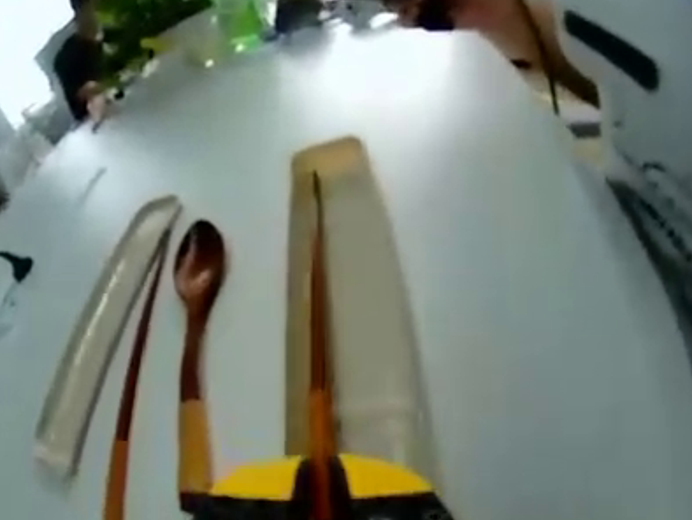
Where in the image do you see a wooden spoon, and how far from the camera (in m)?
[194,353], 0.179 m

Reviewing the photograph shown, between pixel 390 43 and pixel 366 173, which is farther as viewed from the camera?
pixel 390 43

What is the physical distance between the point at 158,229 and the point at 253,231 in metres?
0.104

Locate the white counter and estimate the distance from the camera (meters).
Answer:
[524,336], 0.146 meters

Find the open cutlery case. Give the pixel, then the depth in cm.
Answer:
(353,294), 18.5 cm

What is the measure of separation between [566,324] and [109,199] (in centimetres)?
46.1

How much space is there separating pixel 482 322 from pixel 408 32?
52.3 cm

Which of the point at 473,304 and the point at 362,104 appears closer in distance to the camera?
the point at 473,304

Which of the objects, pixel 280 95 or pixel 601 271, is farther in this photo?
pixel 280 95

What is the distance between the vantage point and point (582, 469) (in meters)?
0.101

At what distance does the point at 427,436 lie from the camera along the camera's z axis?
5.09 inches

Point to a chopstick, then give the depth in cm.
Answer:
(318, 327), 17.4 cm

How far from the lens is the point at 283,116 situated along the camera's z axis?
0.365 m

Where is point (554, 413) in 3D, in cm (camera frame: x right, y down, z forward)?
(8.4, 5.8, 12.0)

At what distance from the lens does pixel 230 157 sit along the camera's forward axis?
334 mm

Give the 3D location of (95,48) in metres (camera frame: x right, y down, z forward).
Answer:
(-1.056, -0.967, 1.126)

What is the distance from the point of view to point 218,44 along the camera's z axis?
706mm

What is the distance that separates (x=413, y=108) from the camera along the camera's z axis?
0.307 meters

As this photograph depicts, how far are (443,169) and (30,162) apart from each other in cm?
291.2

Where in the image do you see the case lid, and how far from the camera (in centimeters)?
(104, 332), 21.7 centimeters

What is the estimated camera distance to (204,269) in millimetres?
216

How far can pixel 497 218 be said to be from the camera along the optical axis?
0.642ft
